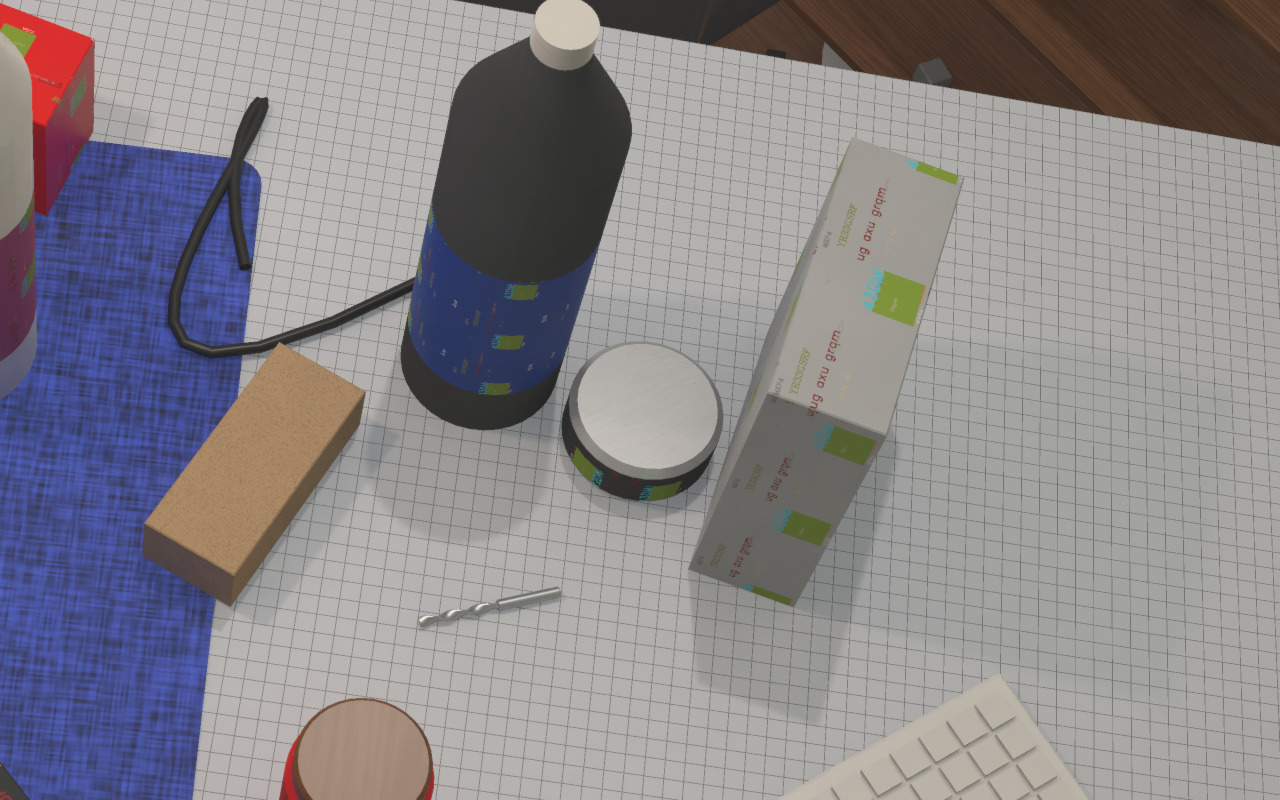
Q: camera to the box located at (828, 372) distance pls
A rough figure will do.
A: 4 ft
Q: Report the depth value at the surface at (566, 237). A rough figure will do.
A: 4 ft
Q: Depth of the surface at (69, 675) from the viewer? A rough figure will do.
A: 5 ft
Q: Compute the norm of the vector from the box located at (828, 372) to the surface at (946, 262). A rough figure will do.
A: 1 ft
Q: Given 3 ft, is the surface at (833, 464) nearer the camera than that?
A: no
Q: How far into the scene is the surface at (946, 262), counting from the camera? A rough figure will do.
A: 5 ft
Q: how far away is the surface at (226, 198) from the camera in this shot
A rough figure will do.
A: 5 ft
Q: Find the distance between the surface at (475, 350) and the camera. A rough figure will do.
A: 5 ft
